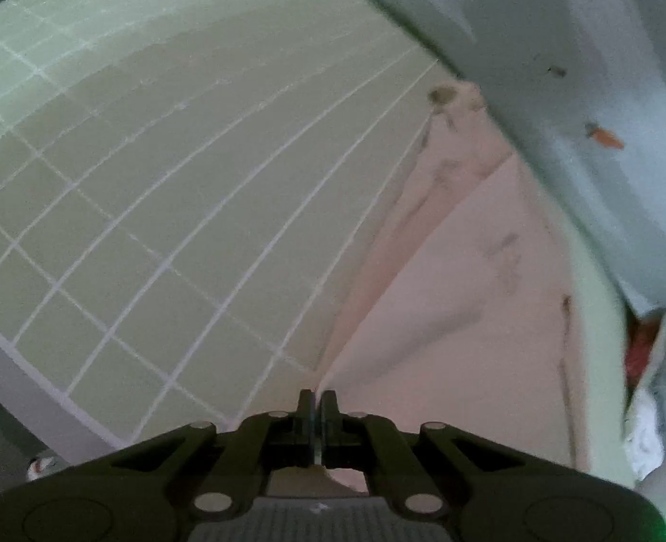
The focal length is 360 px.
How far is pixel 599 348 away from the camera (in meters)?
0.46

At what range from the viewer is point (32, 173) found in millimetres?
157

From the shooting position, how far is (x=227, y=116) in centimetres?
24.3

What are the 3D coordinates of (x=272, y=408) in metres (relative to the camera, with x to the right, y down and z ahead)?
(-0.033, 0.076, 0.186)

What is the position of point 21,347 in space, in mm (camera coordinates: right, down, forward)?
(-160, 33, 128)

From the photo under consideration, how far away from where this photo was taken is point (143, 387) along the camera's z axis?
15.6cm

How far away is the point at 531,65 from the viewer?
0.39 metres

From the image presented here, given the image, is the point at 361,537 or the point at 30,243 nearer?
the point at 361,537

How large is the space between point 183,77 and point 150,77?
0.088ft

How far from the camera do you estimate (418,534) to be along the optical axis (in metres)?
0.05

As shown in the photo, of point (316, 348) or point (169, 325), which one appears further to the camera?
point (316, 348)

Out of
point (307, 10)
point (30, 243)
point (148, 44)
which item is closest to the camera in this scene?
point (30, 243)

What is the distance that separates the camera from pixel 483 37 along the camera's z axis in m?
0.41

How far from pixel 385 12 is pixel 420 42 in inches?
3.08

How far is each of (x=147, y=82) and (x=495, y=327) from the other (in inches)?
14.16

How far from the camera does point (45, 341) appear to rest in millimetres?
136

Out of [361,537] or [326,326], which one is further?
[326,326]

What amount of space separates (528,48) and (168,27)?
44.7 cm

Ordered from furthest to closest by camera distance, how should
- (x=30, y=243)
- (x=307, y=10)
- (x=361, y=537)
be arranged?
(x=307, y=10) → (x=30, y=243) → (x=361, y=537)

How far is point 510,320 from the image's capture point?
0.32 m

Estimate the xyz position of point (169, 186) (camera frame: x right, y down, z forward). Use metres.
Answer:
(-0.101, -0.055, 0.203)

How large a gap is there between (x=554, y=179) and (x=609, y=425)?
42.7 centimetres
